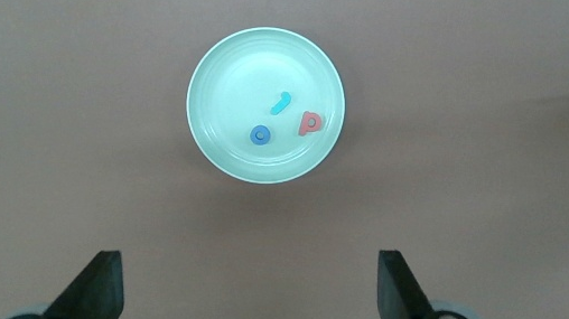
Wrist-cam up/down from the tool axis toward the green plate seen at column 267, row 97 ... Up
